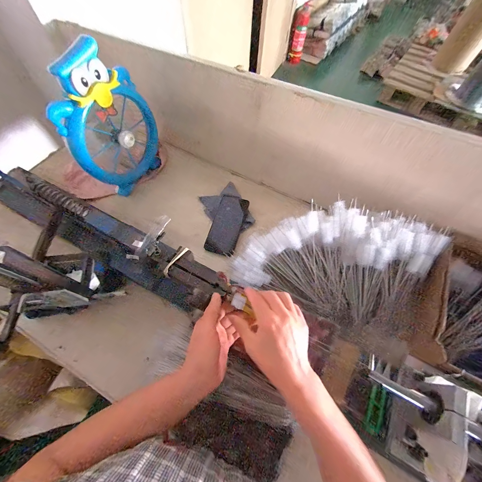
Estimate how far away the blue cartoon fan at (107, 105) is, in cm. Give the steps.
Edges: (63, 53), (143, 177)
Actual size across the view: about 35.6 cm
Size in the image = sqrt((143 - 63)^2 + (177 - 53)^2) = 148 px
Focal length: about 220 px
Distance from the camera = focal length * actual size / size in the image = 220 * 35.6 / 148 = 52.9 cm
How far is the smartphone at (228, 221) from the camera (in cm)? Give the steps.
Edges: (237, 196), (217, 254)
Actual size across the view: about 15.8 cm
Size in the image = sqrt((237 - 217)^2 + (254 - 196)^2) = 61 px
Distance from the camera = focal length * actual size / size in the image = 220 * 15.8 / 61 = 57.0 cm
